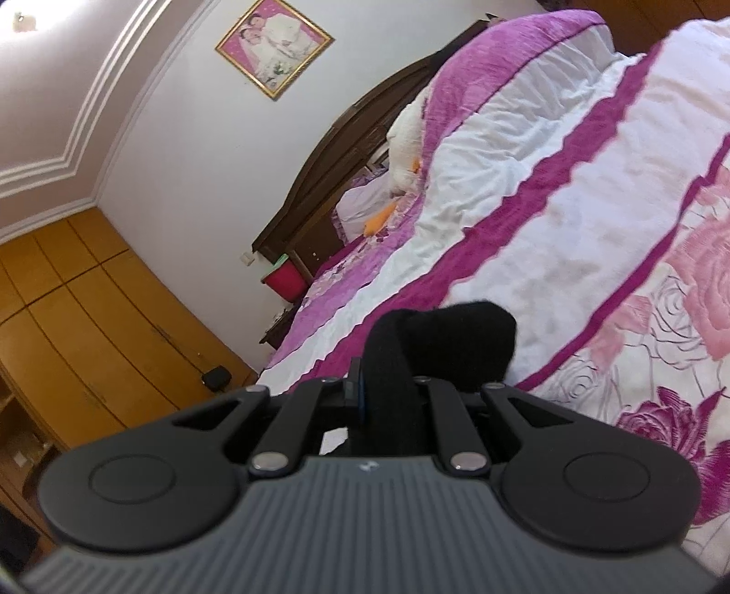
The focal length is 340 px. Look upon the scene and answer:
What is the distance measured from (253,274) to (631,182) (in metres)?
2.446

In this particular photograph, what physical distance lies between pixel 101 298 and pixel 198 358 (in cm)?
91.9

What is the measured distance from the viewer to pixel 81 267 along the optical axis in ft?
6.312

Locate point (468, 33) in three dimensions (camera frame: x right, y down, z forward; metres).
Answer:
(0.583, -1.460, 1.542)

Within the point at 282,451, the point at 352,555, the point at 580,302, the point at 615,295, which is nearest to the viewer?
the point at 352,555

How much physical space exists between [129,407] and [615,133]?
2499 mm

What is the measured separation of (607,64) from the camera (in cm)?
55.7

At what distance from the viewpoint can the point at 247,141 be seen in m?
2.057

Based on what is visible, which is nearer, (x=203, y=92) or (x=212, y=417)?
(x=212, y=417)

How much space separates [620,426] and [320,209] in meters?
2.073

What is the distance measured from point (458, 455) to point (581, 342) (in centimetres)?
20.9

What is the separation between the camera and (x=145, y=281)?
240.6 centimetres

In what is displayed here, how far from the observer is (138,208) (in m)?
2.333

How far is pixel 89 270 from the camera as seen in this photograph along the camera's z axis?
1.972 meters

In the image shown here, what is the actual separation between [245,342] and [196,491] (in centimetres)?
286.7

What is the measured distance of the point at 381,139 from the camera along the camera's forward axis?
6.335 feet

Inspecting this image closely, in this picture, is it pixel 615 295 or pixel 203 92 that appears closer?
pixel 615 295

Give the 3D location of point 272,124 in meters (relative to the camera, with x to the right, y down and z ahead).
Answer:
(-0.636, -1.033, 1.998)

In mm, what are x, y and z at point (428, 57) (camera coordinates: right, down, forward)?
(353, -1344, 1693)

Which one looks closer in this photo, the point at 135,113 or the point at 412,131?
the point at 412,131

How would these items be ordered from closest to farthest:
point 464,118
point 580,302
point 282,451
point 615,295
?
point 282,451 → point 615,295 → point 580,302 → point 464,118

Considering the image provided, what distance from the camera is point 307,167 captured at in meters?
2.031

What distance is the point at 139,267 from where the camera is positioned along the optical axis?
7.974ft
